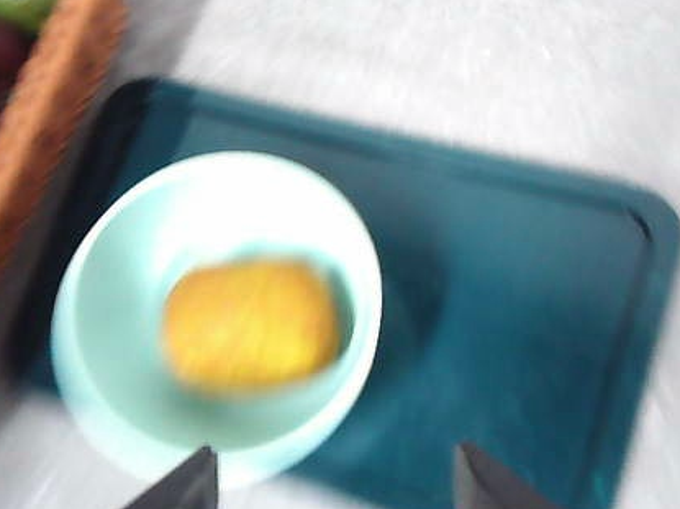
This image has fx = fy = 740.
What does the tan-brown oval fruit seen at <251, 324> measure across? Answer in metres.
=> Around 0.068 metres
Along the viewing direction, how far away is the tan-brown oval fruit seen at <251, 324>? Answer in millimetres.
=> Around 272 millimetres
